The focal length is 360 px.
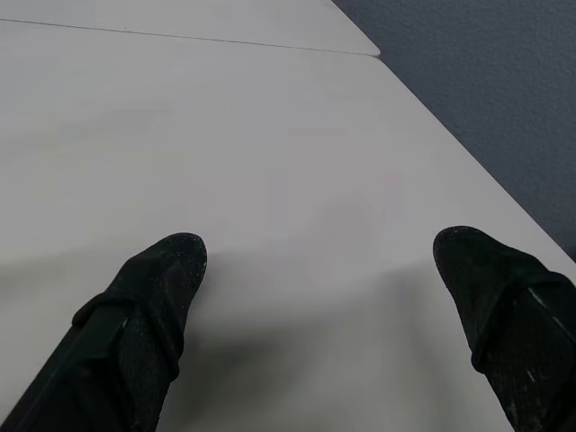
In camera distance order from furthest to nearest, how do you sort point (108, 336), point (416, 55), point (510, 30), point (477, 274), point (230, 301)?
point (416, 55) → point (510, 30) → point (230, 301) → point (477, 274) → point (108, 336)

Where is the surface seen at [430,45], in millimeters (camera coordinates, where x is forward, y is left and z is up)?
(404, -169, 197)

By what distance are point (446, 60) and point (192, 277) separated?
42.0cm

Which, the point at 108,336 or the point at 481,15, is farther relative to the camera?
the point at 481,15

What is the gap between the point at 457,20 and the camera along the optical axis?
0.374m

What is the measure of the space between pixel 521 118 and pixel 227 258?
15.44 inches

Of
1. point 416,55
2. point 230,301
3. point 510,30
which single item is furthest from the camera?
point 416,55

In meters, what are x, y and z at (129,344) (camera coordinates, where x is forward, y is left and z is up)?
(0.061, 0.026, -0.022)

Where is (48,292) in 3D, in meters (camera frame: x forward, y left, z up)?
(0.095, 0.063, -0.020)

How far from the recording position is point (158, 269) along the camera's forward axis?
0.074 metres

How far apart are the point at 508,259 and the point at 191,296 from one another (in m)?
0.072

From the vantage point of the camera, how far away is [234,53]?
0.751 feet

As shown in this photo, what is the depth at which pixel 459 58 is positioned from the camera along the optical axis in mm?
390

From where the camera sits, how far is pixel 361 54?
0.296 metres

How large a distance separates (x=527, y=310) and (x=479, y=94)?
15.83 inches

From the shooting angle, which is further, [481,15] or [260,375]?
[481,15]

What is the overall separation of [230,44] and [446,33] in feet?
0.907

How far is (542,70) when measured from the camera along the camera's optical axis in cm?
34.3

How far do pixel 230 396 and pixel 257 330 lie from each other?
0.020 meters

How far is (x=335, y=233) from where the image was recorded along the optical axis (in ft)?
0.454

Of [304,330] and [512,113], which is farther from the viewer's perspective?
[512,113]

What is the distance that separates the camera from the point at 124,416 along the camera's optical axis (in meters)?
0.061

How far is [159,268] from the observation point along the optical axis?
0.075m
